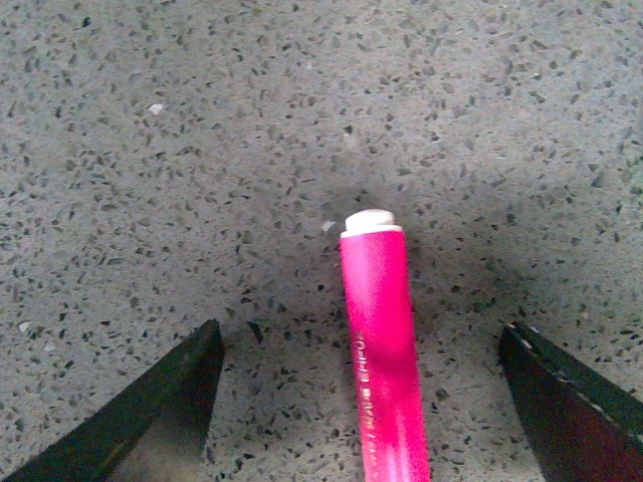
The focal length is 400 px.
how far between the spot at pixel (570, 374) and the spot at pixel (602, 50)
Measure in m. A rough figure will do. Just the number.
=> 0.08
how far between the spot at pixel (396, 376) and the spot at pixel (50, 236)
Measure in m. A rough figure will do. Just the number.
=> 0.09
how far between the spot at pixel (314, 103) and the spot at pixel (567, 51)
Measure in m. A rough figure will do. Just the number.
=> 0.06
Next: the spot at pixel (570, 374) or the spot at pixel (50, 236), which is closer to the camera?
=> spot at pixel (570, 374)
